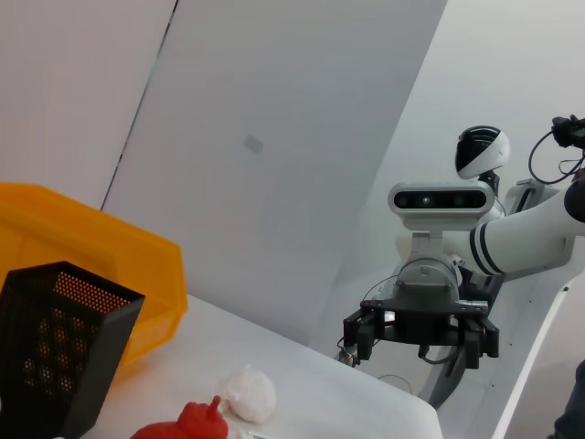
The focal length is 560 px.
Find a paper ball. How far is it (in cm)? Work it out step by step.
Position in the image: (249, 394)
Edge pixels: (220, 380), (275, 406)
Size in the image = √((275 − 220)² + (406 − 380)²) = 61 px
Physical size ≈ 5.9 cm
Distance = focal length × physical size / size in the image = 560 × 5.9 / 61 = 54.2 cm
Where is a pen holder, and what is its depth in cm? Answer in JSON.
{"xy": [56, 348], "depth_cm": 36.4}
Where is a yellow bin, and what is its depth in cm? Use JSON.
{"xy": [91, 248], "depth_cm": 47.2}
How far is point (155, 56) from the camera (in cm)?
89.3
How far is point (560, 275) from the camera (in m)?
1.912
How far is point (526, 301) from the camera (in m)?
1.937
